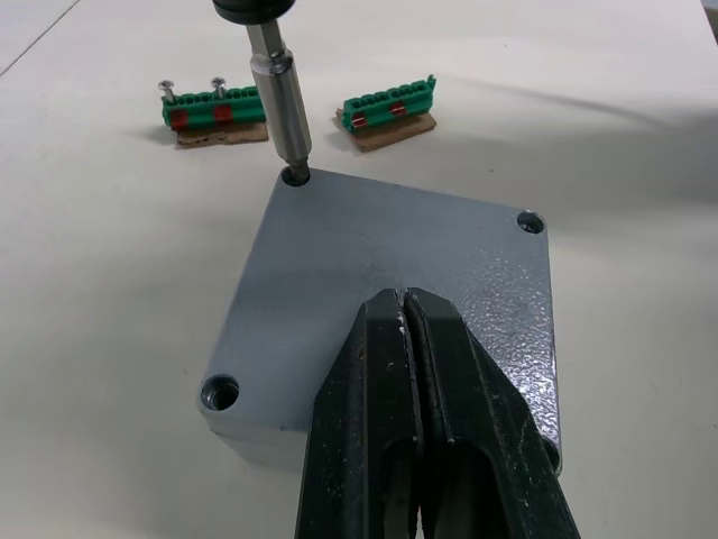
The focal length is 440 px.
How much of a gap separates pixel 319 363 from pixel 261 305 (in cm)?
1.9

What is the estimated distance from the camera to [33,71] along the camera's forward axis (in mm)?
208

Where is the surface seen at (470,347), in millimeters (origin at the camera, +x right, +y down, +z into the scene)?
(19, 14, 76)

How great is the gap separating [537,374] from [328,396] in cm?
4.8

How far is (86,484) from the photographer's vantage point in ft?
0.377

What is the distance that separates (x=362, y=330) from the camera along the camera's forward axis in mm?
85

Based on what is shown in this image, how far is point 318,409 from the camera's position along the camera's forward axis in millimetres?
70

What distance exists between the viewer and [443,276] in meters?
0.105

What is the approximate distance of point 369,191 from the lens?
0.118 meters

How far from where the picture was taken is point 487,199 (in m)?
0.188

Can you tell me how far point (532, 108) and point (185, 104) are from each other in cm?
16.6

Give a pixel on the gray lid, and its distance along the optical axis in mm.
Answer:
(381, 259), 106 mm

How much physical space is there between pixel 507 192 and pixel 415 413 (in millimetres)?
151

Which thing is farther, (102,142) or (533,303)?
(102,142)

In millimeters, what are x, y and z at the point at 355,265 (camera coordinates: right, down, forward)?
(-1, -1, 105)

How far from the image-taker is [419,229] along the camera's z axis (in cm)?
11.2

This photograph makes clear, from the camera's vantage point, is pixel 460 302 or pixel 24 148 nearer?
pixel 460 302
